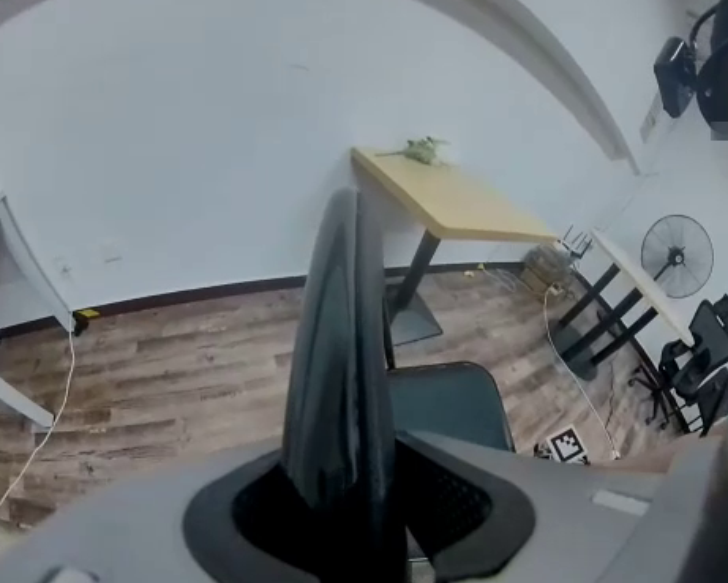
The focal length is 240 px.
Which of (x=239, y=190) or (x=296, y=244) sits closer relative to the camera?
(x=239, y=190)

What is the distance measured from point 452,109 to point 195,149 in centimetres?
102.9

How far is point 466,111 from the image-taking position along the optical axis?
0.914 metres

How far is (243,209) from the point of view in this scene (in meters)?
0.896

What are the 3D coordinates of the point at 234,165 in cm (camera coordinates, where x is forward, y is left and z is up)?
(76.5, 46.6, 47.4)

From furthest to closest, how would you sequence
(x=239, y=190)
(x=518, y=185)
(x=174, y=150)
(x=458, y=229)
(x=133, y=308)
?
1. (x=518, y=185)
2. (x=133, y=308)
3. (x=239, y=190)
4. (x=174, y=150)
5. (x=458, y=229)

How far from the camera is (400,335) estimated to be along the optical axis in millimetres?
1191

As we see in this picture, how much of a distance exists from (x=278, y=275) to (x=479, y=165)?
121.7cm

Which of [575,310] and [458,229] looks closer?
[458,229]

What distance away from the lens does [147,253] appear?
813mm

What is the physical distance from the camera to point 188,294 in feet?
3.382

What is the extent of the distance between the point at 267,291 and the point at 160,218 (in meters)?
0.634

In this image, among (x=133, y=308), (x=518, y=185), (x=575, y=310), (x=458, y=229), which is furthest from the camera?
(x=575, y=310)

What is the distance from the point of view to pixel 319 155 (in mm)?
870

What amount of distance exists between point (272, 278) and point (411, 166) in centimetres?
84.3

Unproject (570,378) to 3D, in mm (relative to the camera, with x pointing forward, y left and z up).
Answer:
(1296, -1446, -565)

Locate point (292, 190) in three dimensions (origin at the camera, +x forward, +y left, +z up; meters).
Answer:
(0.928, 0.287, 0.420)

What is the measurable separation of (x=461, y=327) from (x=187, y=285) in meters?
1.525

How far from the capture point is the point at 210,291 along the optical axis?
42.54 inches

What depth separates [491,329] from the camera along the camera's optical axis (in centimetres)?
143.1

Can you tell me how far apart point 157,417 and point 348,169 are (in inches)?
50.26

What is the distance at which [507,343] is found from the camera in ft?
4.509
